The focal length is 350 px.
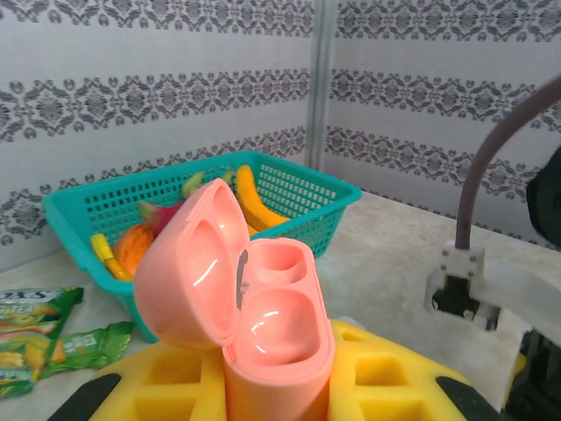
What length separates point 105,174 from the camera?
1.731 feet

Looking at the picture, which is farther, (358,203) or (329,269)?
(358,203)

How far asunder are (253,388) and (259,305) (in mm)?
21

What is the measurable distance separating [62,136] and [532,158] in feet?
2.483

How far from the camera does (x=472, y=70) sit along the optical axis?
620 mm

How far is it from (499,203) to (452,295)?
57.1cm

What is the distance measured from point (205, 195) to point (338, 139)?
2.660 feet

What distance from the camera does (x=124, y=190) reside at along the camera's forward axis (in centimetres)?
49.6

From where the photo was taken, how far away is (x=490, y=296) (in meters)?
0.186

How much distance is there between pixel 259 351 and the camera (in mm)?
65

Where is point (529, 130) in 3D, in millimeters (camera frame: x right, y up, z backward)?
(443, 144, -591)

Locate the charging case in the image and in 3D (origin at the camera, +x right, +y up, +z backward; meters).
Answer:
(263, 324), at (-0.002, -0.023, -0.072)

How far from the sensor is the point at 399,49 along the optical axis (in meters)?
0.695

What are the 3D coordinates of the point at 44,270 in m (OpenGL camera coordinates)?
(-0.315, -0.078, -0.467)

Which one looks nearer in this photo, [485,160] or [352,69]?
[485,160]

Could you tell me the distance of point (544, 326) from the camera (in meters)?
0.172

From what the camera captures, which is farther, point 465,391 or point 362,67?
point 362,67

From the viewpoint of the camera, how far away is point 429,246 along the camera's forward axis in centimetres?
55.2
